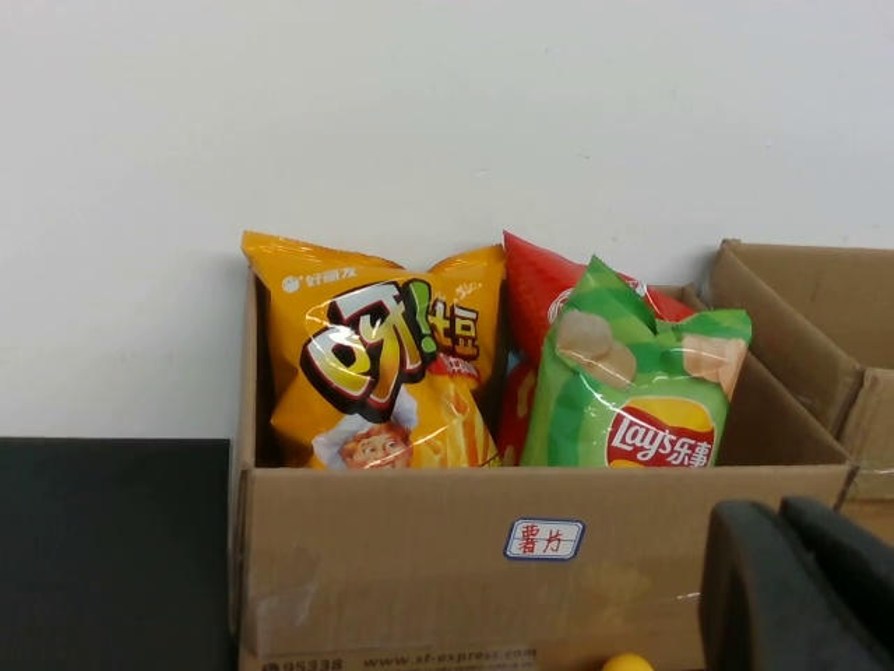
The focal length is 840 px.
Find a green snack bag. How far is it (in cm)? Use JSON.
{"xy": [634, 387], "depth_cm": 46.5}
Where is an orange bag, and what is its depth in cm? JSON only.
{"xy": [383, 348], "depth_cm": 50.6}
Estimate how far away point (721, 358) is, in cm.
47.9
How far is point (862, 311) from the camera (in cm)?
63.8
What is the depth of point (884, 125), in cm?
58.6
